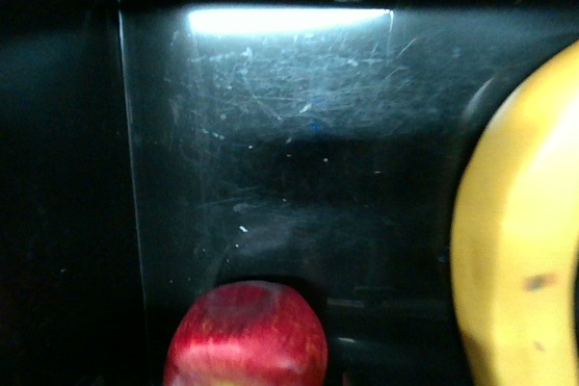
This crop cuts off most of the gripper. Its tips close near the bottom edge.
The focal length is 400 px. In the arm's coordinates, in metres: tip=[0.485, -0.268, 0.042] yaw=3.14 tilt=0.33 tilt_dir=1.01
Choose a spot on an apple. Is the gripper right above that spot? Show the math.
Apple: at (246, 353)
Where the gripper would land: (226, 382)
Error right in the image ~ 0.011 m
Error up in the image ~ 0.024 m
Image right, in the arm's axes = (cos(yaw), sin(yaw)) = (cos(3.14), sin(3.14)) = (-1.000, 0.002)
Image up, in the arm's axes = (-sin(yaw), cos(yaw)) = (-0.002, -1.000)
Move = error right * image right + error up * image up = 0.011 * (-1.000, 0.002) + 0.024 * (-0.002, -1.000) = (-0.011, -0.024) m
Target = tip + move = (0.485, -0.268) + (-0.011, -0.024) = (0.474, -0.292) m
Length of the move = sqrt((-0.011)**2 + (-0.024)**2) = 0.026 m
Lined up (within 0.02 m)? 0.026 >= 0.02, so no
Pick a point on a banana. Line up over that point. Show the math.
Banana: at (517, 209)
Where the gripper would land: (226, 382)
Error right in the image ~ 0.101 m
Error up in the image ~ 0.073 m
Image right, in the arm's axes = (cos(yaw), sin(yaw)) = (cos(3.14), sin(3.14)) = (-1.000, 0.002)
Image up, in the arm's axes = (-sin(yaw), cos(yaw)) = (-0.002, -1.000)
Move = error right * image right + error up * image up = 0.101 * (-1.000, 0.002) + 0.073 * (-0.002, -1.000) = (-0.101, -0.073) m
Target = tip + move = (0.485, -0.268) + (-0.101, -0.073) = (0.384, -0.341) m
Length of the move = sqrt((-0.101)**2 + (-0.073)**2) = 0.125 m
Lined up before moving (within 0.02 m)? 0.125 >= 0.02, so no
